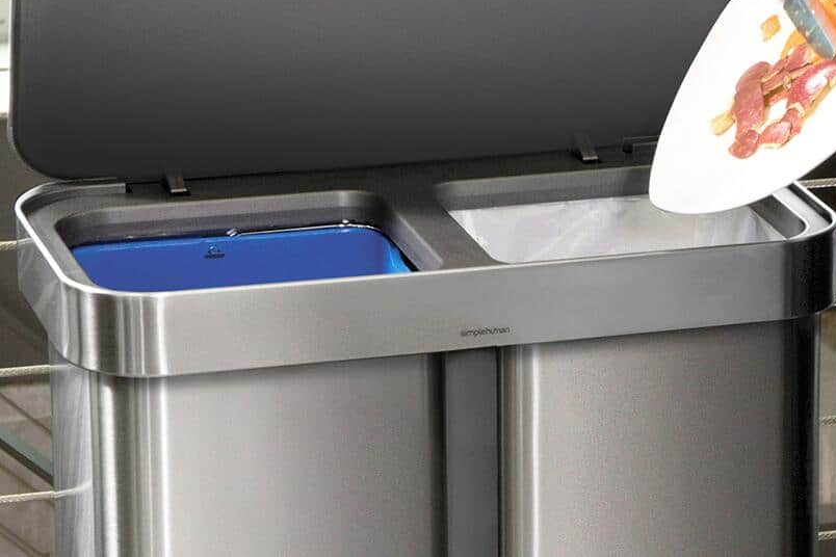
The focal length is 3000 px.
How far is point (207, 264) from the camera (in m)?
2.393
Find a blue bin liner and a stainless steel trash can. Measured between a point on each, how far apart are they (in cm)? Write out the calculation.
Blue bin liner: at (238, 258), depth ~ 239.8 cm
Stainless steel trash can: at (401, 212), depth ~ 239.4 cm
Difference across the image ~ 13.6 cm
Depth difference = 239.8 - 239.4 = 0.4 cm
Distance = sqrt(difference across the image**2 + depth difference**2) = sqrt(13.6**2 + 0.4**2) = 13.6 cm
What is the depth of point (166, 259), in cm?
238.0
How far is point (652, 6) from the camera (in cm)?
247.3
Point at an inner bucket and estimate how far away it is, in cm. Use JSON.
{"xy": [602, 230], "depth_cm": 249.4}
